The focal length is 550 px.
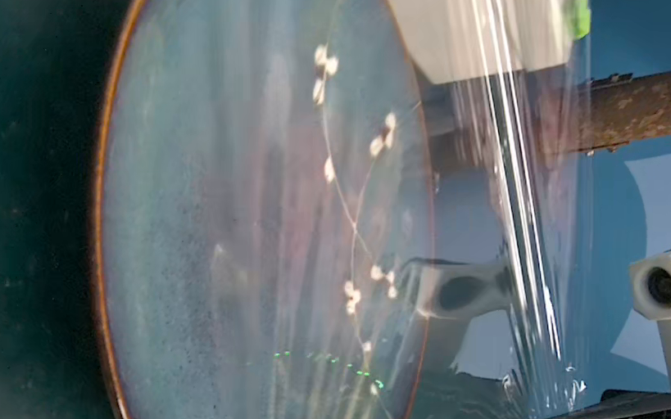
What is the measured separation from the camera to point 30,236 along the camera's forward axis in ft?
0.435

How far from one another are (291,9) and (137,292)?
10.7cm

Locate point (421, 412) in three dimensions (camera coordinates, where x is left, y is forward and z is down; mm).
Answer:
(-44, 280, 99)

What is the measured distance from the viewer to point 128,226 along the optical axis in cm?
14.0

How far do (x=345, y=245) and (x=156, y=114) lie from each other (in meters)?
0.103

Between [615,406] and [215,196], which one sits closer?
[215,196]

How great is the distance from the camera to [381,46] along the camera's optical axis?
24.3 centimetres

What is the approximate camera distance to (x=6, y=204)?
128 mm

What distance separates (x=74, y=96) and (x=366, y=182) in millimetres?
128

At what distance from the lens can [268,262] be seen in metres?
0.193

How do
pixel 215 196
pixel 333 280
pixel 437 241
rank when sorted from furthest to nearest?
pixel 437 241, pixel 333 280, pixel 215 196

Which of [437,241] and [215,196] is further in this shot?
[437,241]

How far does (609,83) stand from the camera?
1.988ft

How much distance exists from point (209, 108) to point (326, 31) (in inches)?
2.53

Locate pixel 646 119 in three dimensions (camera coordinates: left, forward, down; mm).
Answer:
(-282, 585, -70)

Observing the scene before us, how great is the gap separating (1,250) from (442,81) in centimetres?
21.2

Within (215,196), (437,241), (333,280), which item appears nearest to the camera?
(215,196)

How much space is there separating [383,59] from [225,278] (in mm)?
116

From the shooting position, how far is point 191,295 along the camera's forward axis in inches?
6.41

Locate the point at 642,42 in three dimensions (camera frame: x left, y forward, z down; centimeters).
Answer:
(-34.2, 73.8, -16.7)

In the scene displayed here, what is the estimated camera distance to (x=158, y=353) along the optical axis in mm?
148

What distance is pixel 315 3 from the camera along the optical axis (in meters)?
0.209
